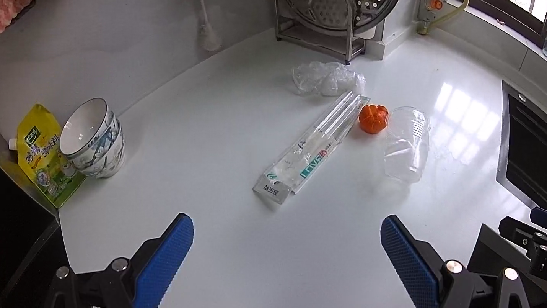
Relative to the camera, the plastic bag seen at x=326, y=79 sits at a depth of 38.1 centimeters.
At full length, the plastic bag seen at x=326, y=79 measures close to 13.3 centimeters.
